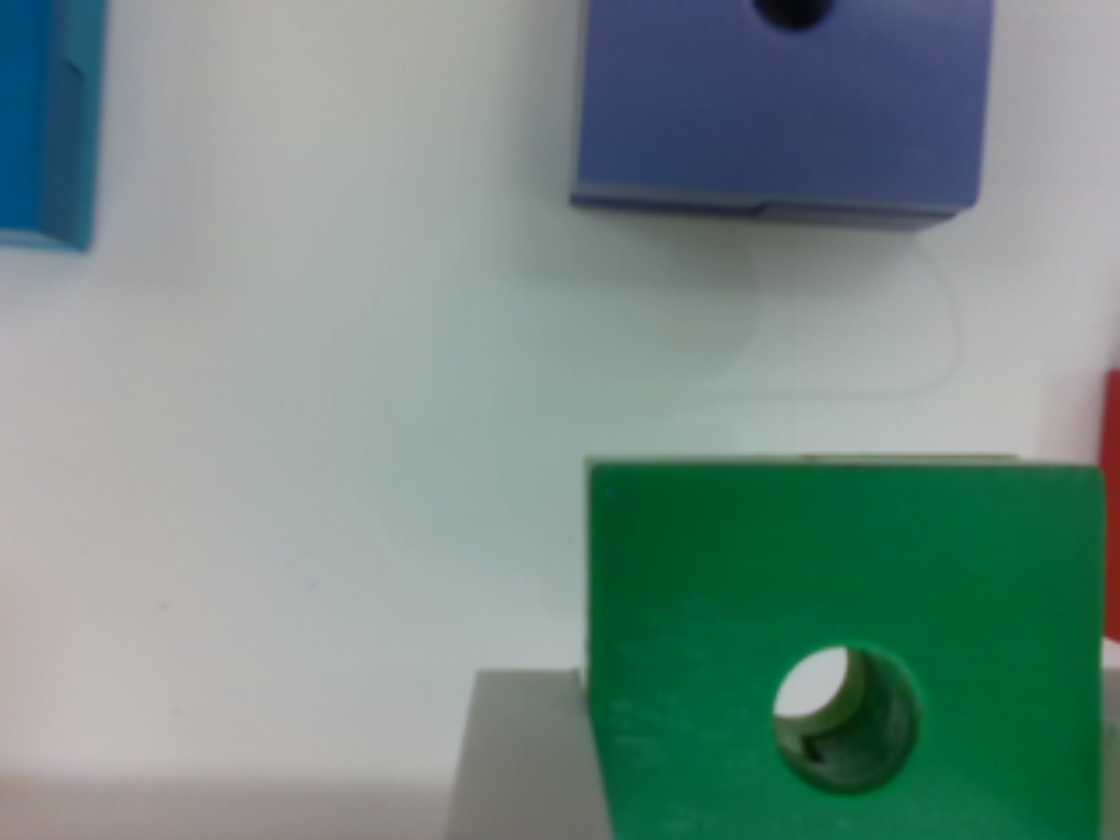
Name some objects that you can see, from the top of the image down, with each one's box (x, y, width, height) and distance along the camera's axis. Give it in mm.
- blue block: [574, 0, 420, 228], 207 mm
- blue block: [0, 0, 105, 248], 201 mm

